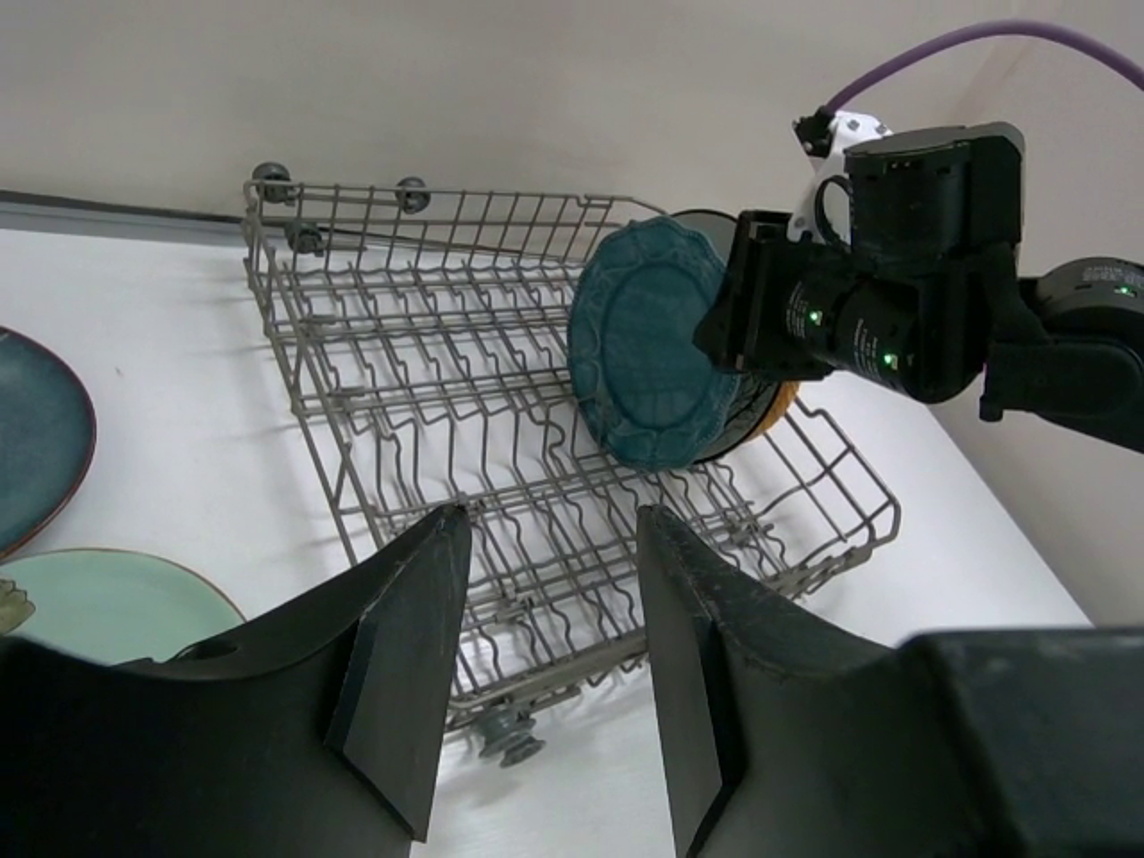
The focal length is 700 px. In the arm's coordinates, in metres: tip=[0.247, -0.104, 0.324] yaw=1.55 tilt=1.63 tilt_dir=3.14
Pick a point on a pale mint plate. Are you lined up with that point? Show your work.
Pale mint plate: at (109, 606)
Going straight down, the gripper lands at: (360, 850)
Offset right in the picture: about -0.162 m
Offset up in the picture: about 0.106 m
Picture right, in the arm's axes = (cos(yaw), sin(yaw)) = (cos(1.55), sin(1.55)) = (0.021, 1.000)
Picture up, in the arm's axes = (-sin(yaw), cos(yaw)) = (-1.000, 0.021)
Move = offset right * picture right + offset up * picture up = -0.162 * (0.021, 1.000) + 0.106 * (-1.000, 0.021) = (-0.109, -0.160) m
Target = tip + move = (0.247, -0.104) + (-0.109, -0.160) = (0.138, -0.264) m
Length of the move = sqrt((-0.109)^2 + (-0.160)^2) = 0.194 m
Lined up (within 0.02 m)? 0.194 >= 0.02, so no
